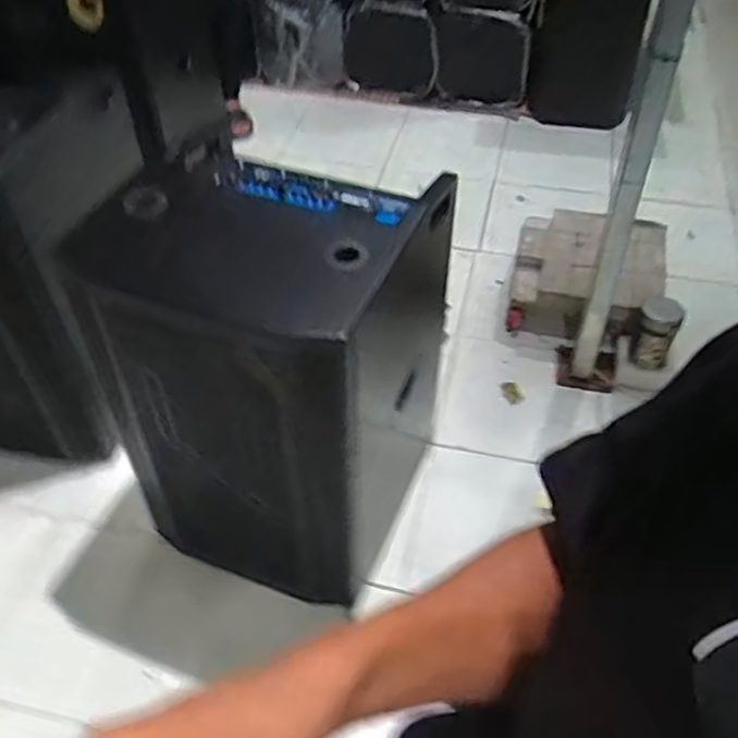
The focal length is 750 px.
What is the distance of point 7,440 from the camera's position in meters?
1.706

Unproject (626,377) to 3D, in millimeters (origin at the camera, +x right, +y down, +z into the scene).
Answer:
(656, 21, 1921)

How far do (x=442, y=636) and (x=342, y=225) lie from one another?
36.52 inches

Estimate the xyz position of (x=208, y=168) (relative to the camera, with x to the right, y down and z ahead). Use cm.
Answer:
(-27.7, -34.7, 130.2)

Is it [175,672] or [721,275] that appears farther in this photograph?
[721,275]

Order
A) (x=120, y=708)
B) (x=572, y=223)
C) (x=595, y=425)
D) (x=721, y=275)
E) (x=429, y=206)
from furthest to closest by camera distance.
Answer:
(x=721, y=275) > (x=572, y=223) > (x=595, y=425) > (x=120, y=708) > (x=429, y=206)

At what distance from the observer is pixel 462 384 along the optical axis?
6.428 feet

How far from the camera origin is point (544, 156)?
9.154 ft

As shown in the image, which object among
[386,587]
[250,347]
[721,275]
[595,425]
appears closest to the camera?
[250,347]

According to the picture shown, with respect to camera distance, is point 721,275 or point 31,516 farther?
point 721,275

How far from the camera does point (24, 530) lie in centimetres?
163.5

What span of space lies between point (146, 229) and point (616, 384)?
129.6cm

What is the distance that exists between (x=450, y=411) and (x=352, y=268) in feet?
2.810

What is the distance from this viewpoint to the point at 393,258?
1104 millimetres

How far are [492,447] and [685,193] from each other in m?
1.288

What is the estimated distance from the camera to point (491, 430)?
72.47 inches

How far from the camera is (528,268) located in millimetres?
2145

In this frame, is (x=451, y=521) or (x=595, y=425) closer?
(x=451, y=521)

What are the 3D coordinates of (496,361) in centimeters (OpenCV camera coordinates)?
(34.6, -1.9, 203.9)

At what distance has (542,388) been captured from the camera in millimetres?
1935

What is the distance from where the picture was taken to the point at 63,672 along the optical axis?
4.785 feet

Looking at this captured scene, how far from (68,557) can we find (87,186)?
2.645ft

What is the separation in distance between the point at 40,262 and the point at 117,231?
356mm
